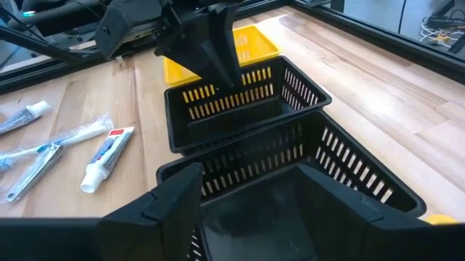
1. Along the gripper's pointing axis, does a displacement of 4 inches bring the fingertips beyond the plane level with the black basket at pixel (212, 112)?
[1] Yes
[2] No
2
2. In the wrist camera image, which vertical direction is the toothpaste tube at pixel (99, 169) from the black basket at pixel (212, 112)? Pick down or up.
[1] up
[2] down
2
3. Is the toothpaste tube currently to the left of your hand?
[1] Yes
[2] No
1
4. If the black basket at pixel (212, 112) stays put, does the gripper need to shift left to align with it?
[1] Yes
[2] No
1
